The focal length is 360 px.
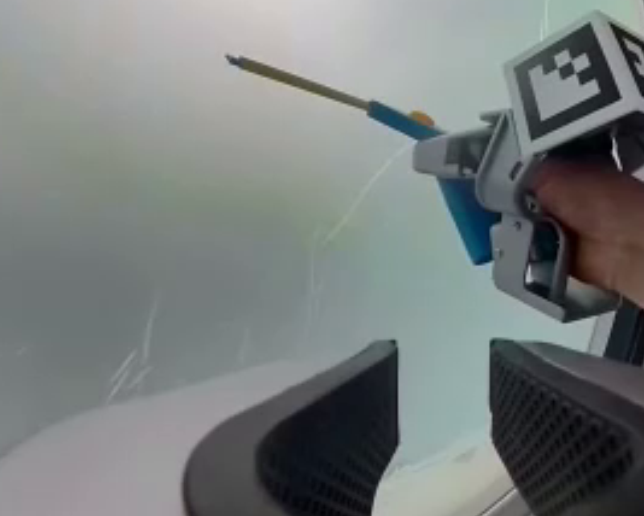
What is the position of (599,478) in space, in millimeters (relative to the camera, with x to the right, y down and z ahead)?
(50, 48, 57)

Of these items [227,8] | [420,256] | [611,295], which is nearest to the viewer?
[611,295]

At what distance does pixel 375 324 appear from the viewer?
0.416 m

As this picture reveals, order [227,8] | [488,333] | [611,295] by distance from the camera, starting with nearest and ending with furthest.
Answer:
[611,295] → [227,8] → [488,333]

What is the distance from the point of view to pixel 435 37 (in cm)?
33.5

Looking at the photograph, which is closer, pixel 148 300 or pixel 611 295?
pixel 611 295

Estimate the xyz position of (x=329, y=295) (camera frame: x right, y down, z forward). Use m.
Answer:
(0.006, 0.037, 0.371)

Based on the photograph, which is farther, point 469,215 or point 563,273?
point 469,215

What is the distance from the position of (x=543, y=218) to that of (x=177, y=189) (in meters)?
0.247

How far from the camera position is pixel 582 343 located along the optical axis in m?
0.958

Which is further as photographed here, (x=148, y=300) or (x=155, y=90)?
(x=148, y=300)

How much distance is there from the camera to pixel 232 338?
33.1cm

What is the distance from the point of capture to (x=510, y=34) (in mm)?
394

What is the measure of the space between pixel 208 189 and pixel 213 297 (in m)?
0.087

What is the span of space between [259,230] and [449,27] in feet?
0.994

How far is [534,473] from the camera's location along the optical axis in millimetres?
81

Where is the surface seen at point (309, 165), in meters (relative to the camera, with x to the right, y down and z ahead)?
(-0.012, -0.079, 0.316)

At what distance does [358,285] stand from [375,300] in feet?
0.110

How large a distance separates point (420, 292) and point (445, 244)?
0.067 m

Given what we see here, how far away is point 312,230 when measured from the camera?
33.8 cm

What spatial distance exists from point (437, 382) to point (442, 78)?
1.390 ft

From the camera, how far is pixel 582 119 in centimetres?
12.9

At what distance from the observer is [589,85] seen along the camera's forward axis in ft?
0.410
